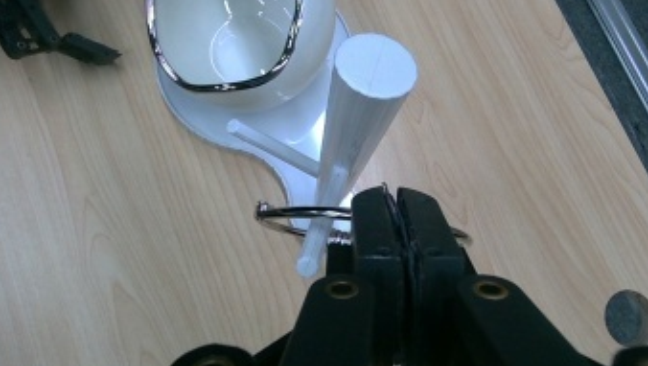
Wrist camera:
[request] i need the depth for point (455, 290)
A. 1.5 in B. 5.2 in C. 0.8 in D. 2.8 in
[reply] D
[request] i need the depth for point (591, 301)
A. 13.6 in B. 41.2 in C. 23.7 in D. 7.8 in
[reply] A
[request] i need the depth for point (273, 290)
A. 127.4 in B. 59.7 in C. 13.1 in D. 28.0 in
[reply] C
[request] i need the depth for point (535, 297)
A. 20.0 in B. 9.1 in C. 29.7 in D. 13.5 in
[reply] D
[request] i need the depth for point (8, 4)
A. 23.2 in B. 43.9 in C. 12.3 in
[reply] C
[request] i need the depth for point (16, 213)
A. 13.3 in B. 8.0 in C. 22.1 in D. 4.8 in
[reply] A
